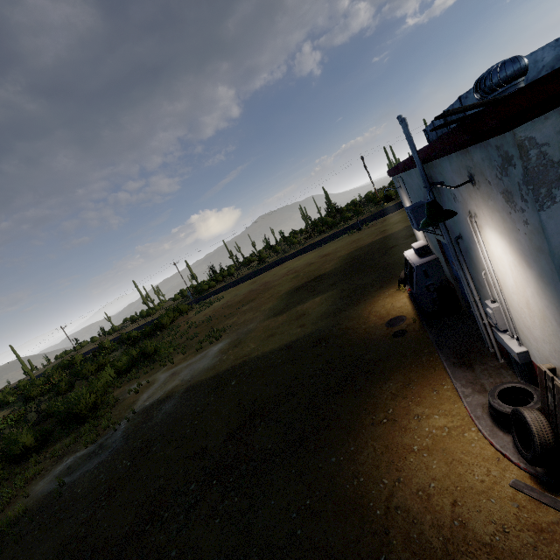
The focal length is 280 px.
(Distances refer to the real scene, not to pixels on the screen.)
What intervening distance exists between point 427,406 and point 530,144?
15.4 ft

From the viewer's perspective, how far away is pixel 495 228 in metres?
3.39

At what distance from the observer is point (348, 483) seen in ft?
15.5

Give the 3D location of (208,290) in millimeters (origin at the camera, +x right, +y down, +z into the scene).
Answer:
(-13490, 2069, 52969)

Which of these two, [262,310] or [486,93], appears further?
[262,310]

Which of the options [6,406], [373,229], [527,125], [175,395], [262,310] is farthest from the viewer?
[6,406]

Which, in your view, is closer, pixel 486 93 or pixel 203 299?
pixel 486 93

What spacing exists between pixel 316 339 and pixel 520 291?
7.99 meters

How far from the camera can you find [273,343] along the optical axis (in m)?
13.1

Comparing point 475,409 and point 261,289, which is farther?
point 261,289

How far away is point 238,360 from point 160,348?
1230 cm

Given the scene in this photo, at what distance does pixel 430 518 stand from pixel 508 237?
3.69 meters

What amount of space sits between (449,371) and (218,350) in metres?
13.0

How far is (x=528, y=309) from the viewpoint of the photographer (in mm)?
3430

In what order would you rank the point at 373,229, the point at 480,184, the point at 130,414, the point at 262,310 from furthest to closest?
1. the point at 373,229
2. the point at 262,310
3. the point at 130,414
4. the point at 480,184

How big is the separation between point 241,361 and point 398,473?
937 centimetres

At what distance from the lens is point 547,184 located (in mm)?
2342

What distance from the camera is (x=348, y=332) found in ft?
33.2

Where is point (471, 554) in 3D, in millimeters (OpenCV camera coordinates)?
(2162, 3102, 3166)

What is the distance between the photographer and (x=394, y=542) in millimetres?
3629

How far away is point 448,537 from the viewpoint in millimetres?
3406

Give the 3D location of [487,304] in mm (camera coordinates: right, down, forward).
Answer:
(3401, 394, 4582)

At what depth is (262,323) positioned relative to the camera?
1672 centimetres
